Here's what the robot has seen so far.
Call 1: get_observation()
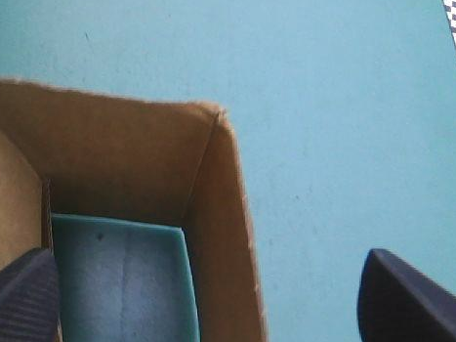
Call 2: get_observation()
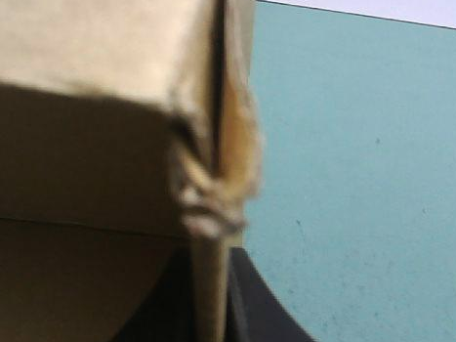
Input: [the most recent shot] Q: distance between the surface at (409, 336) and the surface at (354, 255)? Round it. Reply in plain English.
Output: About 5 cm apart.
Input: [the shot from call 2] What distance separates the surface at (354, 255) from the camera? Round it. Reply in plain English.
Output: It's about 28 cm away.
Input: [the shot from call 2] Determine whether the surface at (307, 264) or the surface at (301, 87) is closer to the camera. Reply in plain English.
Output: The surface at (307, 264) is nearer.
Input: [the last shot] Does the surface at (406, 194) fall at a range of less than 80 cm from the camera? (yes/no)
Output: yes
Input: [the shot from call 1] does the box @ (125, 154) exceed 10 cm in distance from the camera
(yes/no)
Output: yes
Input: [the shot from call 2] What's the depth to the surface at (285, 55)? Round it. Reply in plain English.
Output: Somewhere near 39 cm.
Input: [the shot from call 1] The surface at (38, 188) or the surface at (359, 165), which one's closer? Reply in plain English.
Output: The surface at (38, 188) sits closer.
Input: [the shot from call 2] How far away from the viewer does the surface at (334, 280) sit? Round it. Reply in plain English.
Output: I'd estimate 27 cm.
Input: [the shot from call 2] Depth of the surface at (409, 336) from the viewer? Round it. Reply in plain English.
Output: Maybe 26 cm.
